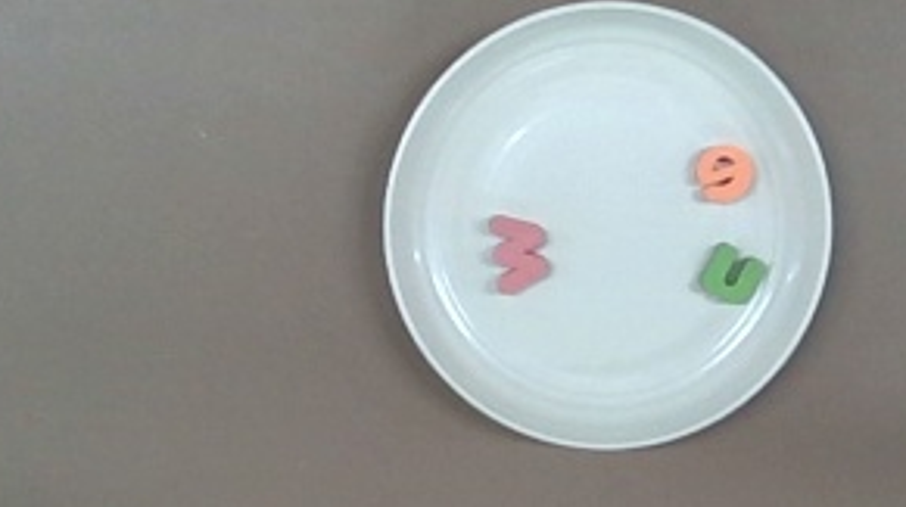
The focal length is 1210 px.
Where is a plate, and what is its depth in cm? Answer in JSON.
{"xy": [568, 197], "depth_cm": 55.0}
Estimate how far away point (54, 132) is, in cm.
54.7
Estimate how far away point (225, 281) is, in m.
0.559
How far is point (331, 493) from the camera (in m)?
0.577
